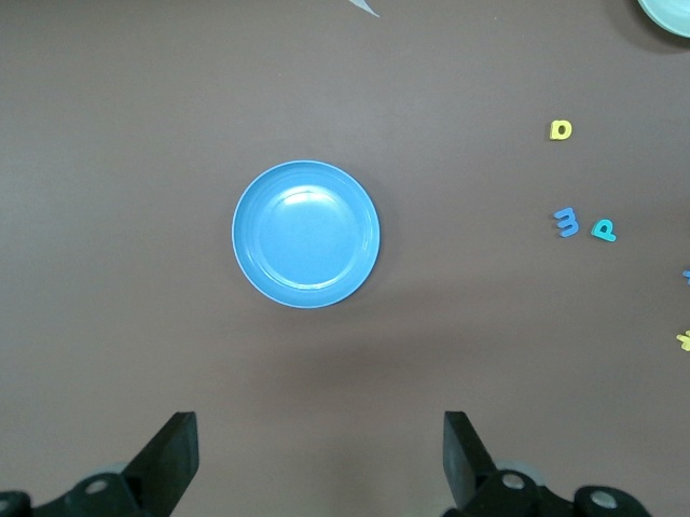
Estimate how far from the lens pixel (60, 44) is. It's about 554 millimeters away.
Camera distance of pixel (192, 325)? Close to 605 millimeters.
Need depth of pixel (593, 43) from the camera. Roughly 528 millimeters from the viewpoint.
depth from camera for pixel (433, 23) Roughly 532 millimeters from the viewpoint.
Are the camera and pixel (333, 94) separated by more than 200 millimeters? (Y/N) Y
Depth to pixel (561, 234), please. About 564 millimeters.
From the camera, how far is pixel (204, 329)? The camera is 605 millimeters from pixel (204, 329).
